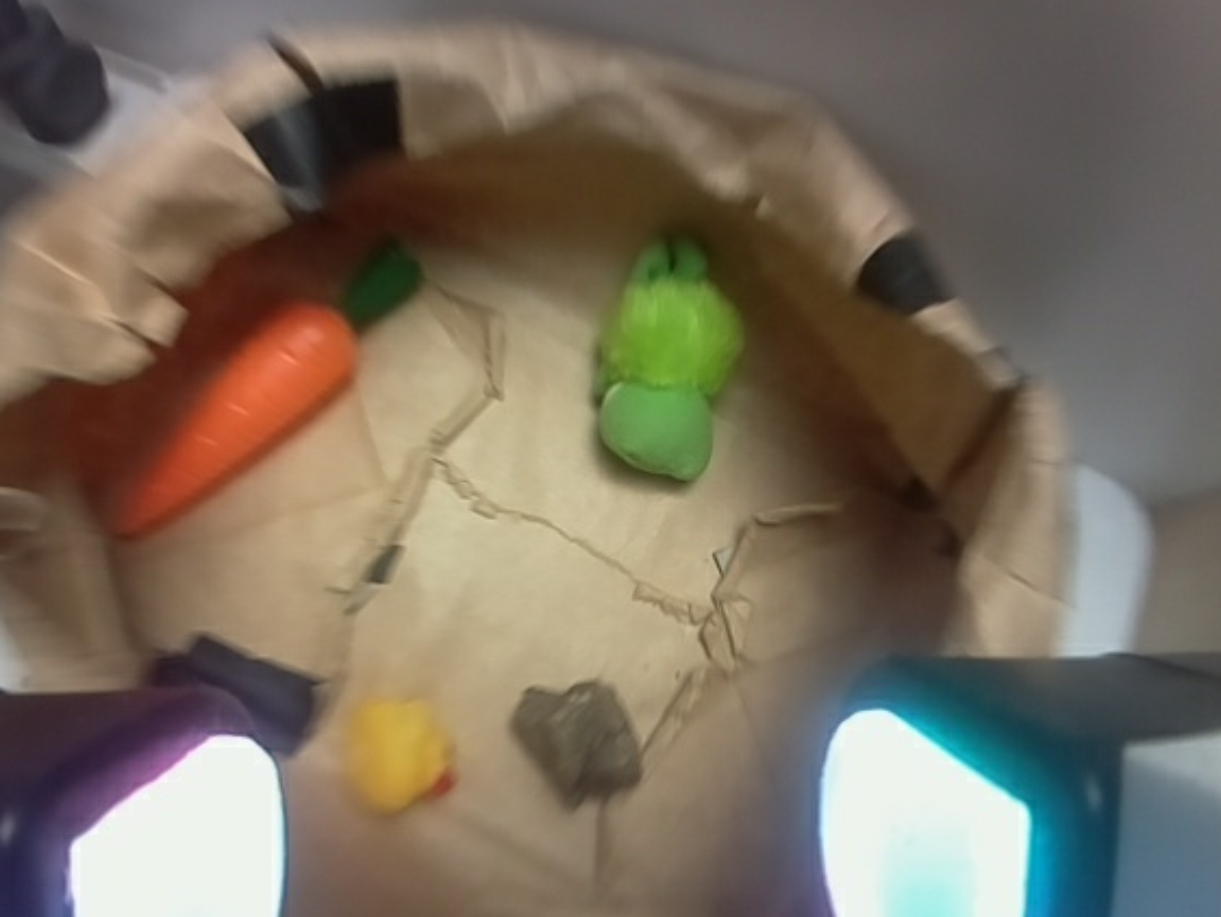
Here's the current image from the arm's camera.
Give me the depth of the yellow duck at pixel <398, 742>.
20.0 cm
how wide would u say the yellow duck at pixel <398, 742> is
3.1 cm
